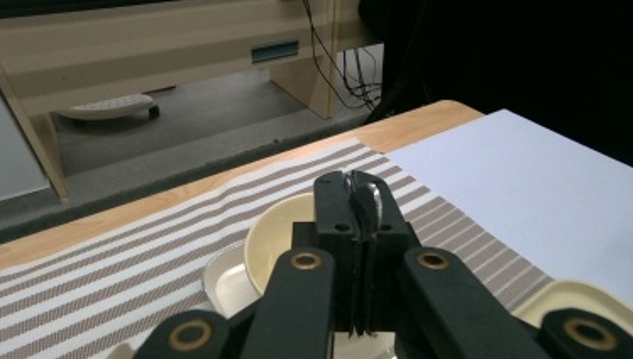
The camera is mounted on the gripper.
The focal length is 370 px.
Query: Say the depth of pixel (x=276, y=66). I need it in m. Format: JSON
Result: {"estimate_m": 2.000}
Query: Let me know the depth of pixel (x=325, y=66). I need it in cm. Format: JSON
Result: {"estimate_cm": 168.4}
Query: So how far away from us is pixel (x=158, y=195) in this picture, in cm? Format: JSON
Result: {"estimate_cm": 42.5}
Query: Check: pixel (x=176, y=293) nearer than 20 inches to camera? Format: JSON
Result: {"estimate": true}
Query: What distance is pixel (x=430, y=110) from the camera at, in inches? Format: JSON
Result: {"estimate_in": 24.3}
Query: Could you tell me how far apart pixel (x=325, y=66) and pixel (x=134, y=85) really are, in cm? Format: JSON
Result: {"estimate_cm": 82.0}
